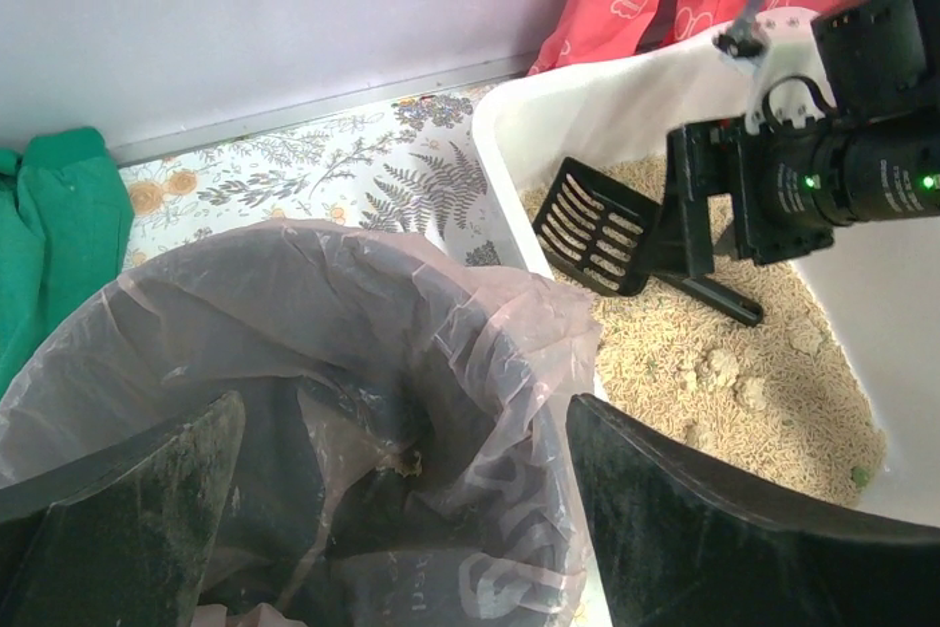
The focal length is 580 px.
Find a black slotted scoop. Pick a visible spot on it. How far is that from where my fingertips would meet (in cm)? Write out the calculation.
Where the fingertips would meet: pixel (405, 400), depth ≈ 14.9 cm
Black slotted scoop: pixel (593, 221), depth ≈ 53.4 cm
Ahead = object depth - fingertip depth = 53.4 - 14.9 = 38.5 cm
Right of the fingertips ≈ 16.9 cm
Down from the fingertips ≈ -11.8 cm
Distance = √(ahead² + right² + down²) = √(38.5² + 16.9² + (-11.8)²) = 43.7 cm
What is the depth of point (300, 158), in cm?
58.1
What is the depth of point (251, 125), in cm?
59.7
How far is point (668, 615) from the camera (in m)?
0.092
